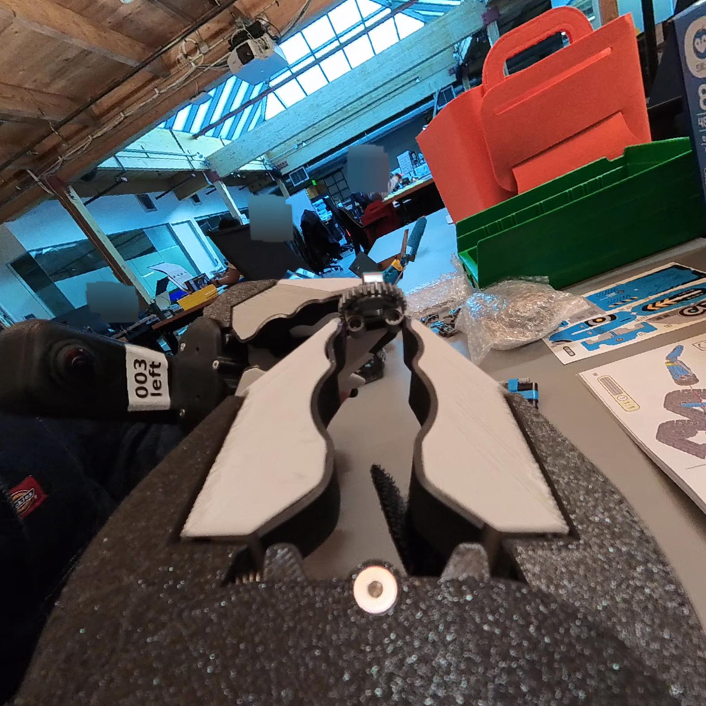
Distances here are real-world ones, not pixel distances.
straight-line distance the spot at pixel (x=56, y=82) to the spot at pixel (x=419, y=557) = 606.4 cm.
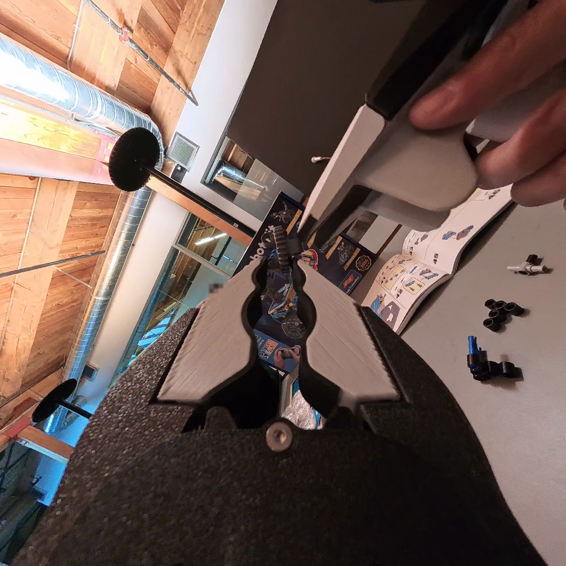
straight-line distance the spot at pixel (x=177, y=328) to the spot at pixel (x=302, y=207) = 37.5 cm.
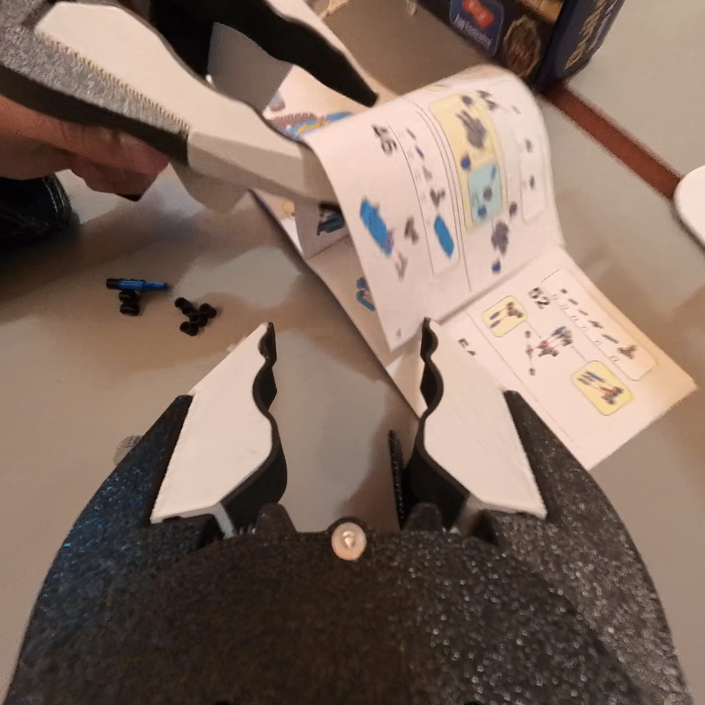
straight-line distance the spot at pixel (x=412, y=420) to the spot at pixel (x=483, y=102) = 15.4 cm.
